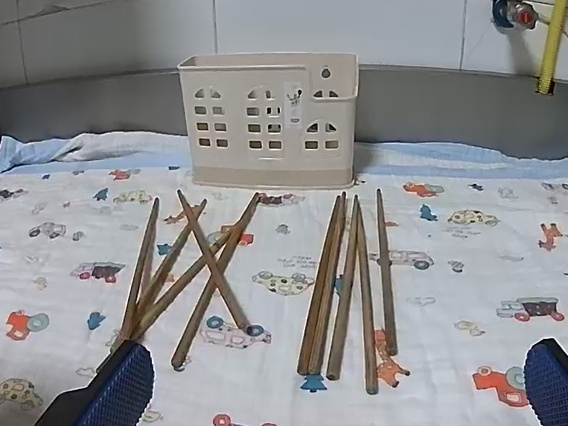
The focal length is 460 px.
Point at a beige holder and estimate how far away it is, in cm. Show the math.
Position in the image: (267, 117)
Opposite edges: (186, 119), (354, 121)
Apparent size = sqrt((354 - 186)^2 + (121 - 119)^2) = 168 px
True size ≈ 18.9 cm
Depth = focal length * true size / apparent size = 460 * 18.9 / 168 = 51.8 cm
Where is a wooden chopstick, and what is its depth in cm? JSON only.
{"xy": [234, 234], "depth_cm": 42.7}
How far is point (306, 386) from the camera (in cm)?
28.5
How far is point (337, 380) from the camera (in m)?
0.29
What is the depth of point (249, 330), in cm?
33.0
